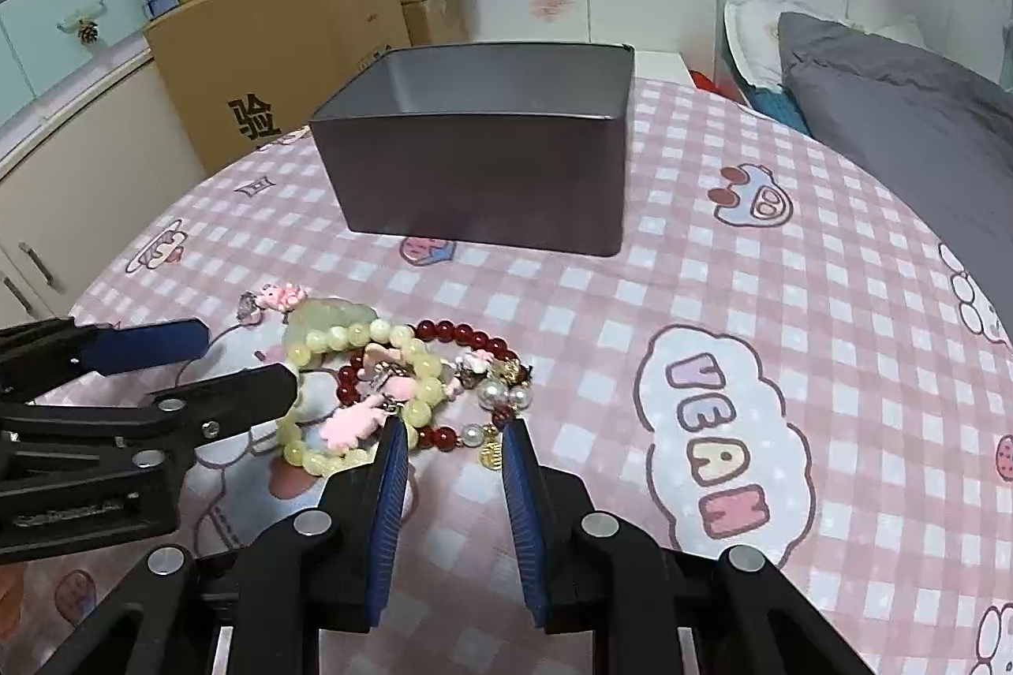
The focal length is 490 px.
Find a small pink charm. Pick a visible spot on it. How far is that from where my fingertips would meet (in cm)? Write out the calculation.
Where the fingertips would meet: pixel (456, 445), depth ≈ 12.9 cm
Small pink charm: pixel (354, 423), depth ≈ 16.0 cm
Ahead = object depth − fingertip depth = 16.0 − 12.9 = 3.1 cm
Right of the fingertips ≈ -3.4 cm
Down from the fingertips ≈ 0.1 cm
Total distance = √(ahead² + right² + down²) = √(3.1² + (-3.4)² + 0.1²) = 4.6 cm
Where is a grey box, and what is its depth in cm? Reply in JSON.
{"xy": [502, 145], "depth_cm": 18.1}
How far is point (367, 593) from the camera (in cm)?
6.6
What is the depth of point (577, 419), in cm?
15.6
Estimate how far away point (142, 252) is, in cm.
28.6
